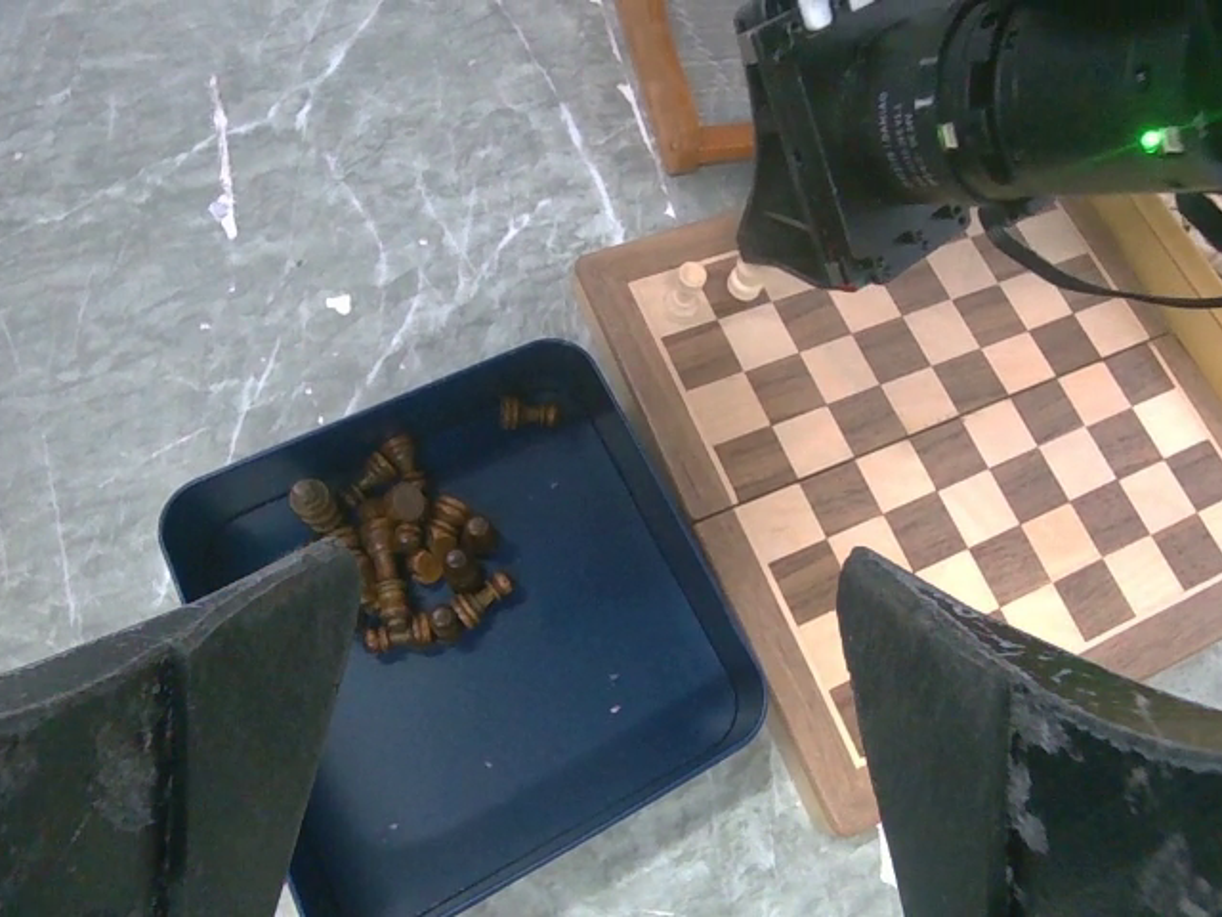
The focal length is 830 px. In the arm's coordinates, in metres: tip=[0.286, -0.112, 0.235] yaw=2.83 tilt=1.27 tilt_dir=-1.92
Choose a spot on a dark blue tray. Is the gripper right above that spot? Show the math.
Dark blue tray: pixel (514, 736)
Where the gripper would land: (542, 693)
Offset right in the image: about -0.011 m
Offset up in the image: about -0.018 m
Image right, in the arm's axes = (cos(yaw), sin(yaw)) = (cos(2.83), sin(2.83)) = (-0.952, 0.307)
Image up, in the arm's axes = (-sin(yaw), cos(yaw)) = (-0.307, -0.952)
Move = offset right * image right + offset up * image up = -0.011 * (-0.952, 0.307) + (-0.018) * (-0.307, -0.952) = (0.016, 0.014) m
Target = tip + move = (0.286, -0.112) + (0.016, 0.014) = (0.302, -0.098) m
Distance to move = sqrt(0.016^2 + 0.014^2) = 0.021 m
Lined up (within 0.02 m)? 0.021 >= 0.02, so no
